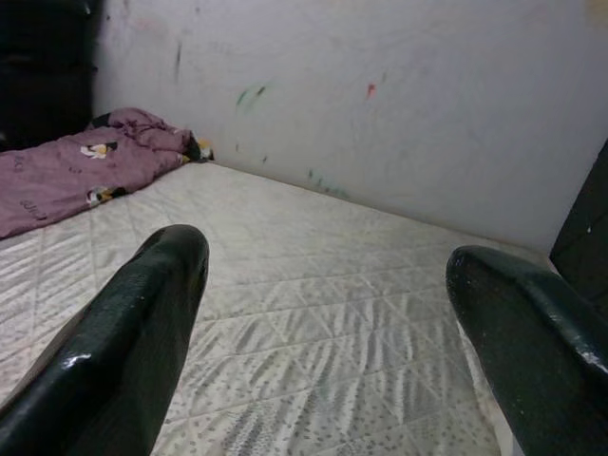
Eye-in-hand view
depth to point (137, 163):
124.6 centimeters
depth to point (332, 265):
94.8 centimeters
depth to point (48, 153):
119.9 centimeters
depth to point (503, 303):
7.7 centimeters
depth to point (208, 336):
66.2 centimeters
